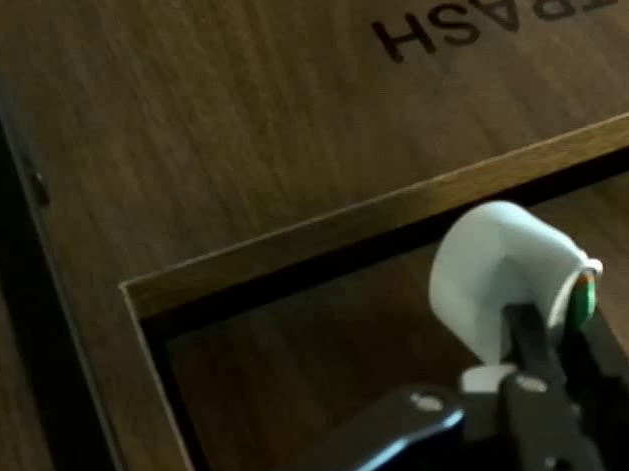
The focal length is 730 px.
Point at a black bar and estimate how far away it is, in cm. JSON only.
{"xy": [77, 438], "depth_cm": 12.4}
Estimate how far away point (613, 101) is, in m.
0.222
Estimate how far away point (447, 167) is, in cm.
20.1
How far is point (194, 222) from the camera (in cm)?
18.1
